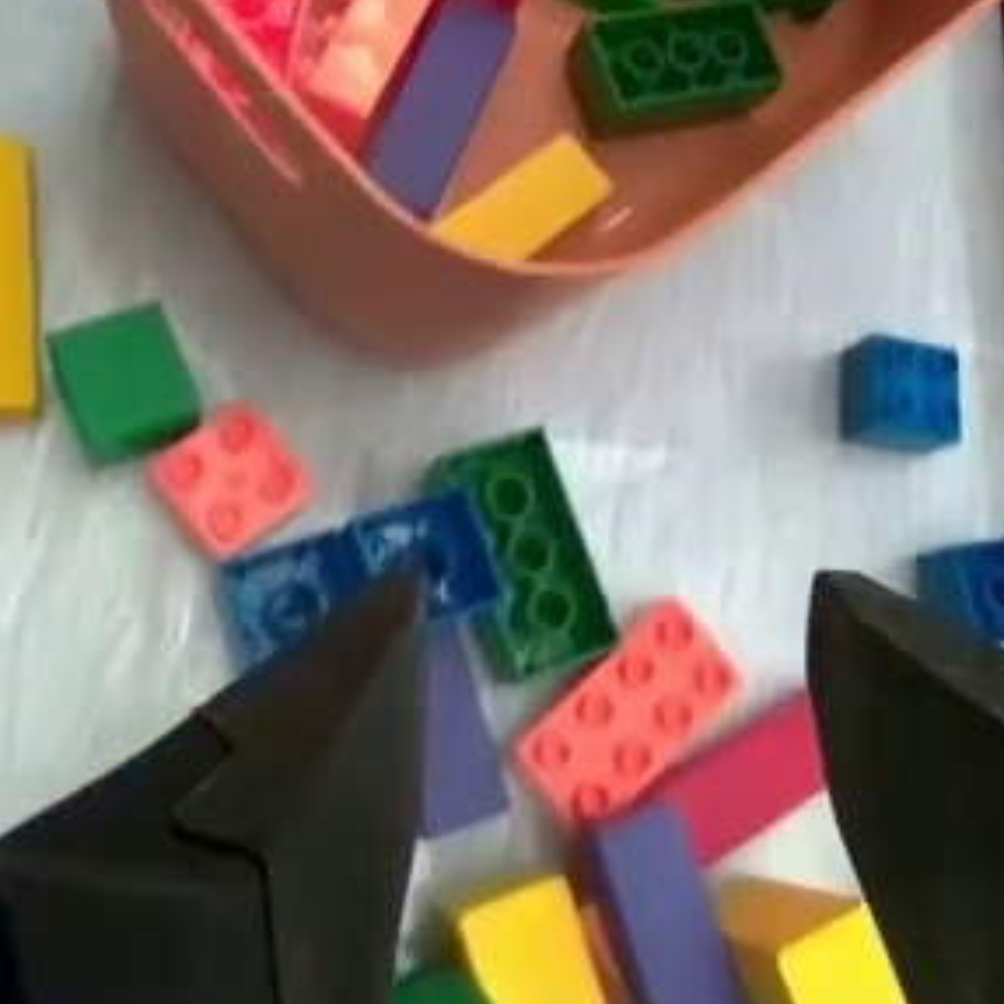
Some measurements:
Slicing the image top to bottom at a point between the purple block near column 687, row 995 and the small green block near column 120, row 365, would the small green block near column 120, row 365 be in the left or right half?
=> left
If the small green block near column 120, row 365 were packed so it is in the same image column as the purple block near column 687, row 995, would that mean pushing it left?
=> no
